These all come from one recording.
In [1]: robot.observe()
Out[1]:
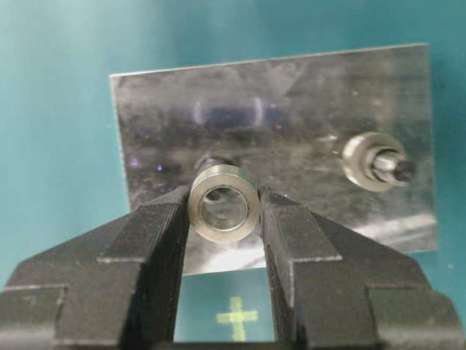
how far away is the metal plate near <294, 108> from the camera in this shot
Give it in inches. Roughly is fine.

9 in.

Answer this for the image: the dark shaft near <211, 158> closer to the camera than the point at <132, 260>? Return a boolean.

False

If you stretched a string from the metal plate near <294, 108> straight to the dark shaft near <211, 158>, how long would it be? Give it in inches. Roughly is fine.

2 in.

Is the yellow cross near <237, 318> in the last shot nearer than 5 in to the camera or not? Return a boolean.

False

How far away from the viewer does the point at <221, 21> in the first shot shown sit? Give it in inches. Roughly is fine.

10 in.

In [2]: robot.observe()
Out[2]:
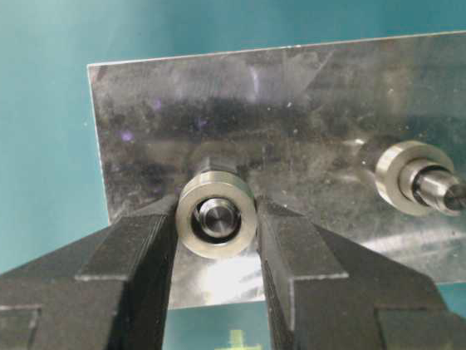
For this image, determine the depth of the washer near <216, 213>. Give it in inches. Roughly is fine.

6 in.

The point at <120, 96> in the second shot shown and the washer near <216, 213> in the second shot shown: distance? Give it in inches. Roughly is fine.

3 in.

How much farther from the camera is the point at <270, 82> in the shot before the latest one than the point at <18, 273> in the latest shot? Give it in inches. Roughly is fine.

5 in.

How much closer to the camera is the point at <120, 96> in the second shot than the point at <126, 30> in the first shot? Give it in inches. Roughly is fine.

2 in.

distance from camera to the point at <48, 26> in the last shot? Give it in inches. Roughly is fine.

9 in.

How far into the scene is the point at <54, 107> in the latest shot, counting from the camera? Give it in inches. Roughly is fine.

9 in.

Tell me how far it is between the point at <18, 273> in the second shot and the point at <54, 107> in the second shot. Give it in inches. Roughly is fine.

6 in.

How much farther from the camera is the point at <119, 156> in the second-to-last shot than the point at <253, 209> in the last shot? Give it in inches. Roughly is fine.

4 in.

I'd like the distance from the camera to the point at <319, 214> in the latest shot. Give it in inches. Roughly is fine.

8 in.

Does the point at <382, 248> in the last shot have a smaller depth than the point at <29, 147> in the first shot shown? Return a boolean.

True

